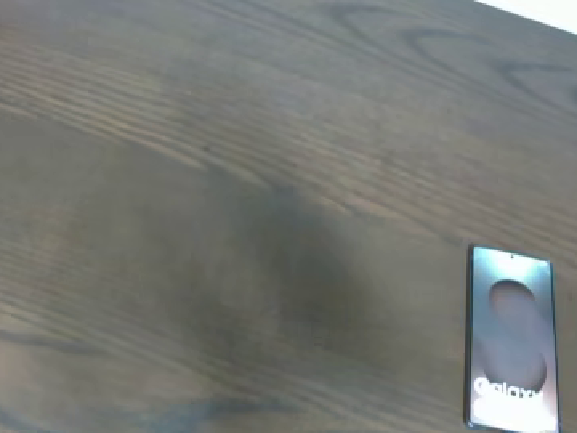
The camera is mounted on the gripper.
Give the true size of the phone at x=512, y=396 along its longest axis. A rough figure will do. about 0.16 meters
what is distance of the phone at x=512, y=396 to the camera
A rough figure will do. about 0.42 meters
